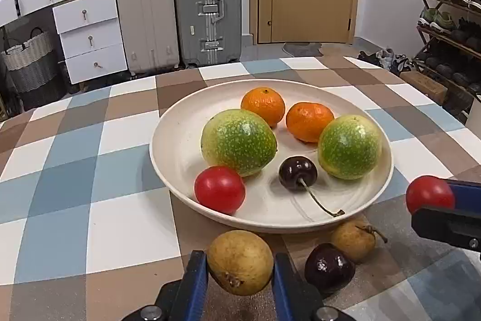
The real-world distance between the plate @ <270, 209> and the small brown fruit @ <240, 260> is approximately 9 cm.
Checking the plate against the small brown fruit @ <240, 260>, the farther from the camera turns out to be the plate.
